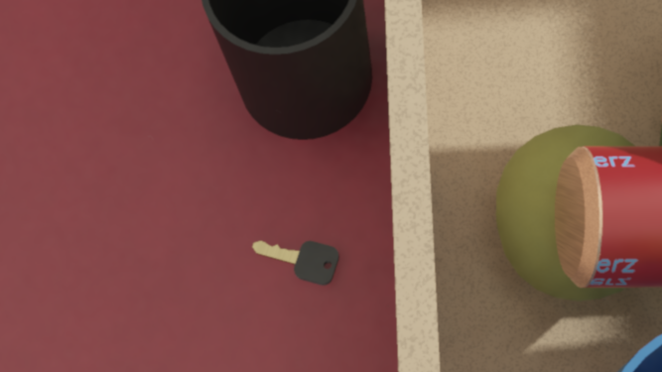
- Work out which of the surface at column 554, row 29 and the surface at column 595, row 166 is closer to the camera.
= surface at column 595, row 166
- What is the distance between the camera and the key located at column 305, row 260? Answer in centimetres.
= 48.5
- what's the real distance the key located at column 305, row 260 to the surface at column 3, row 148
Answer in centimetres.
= 17.0
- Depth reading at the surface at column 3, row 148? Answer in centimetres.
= 52.5
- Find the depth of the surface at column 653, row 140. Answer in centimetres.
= 49.0
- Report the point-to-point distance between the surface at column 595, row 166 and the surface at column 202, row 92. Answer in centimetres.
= 23.6
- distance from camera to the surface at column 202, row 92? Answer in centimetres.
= 52.5
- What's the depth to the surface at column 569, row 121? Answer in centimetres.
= 49.7
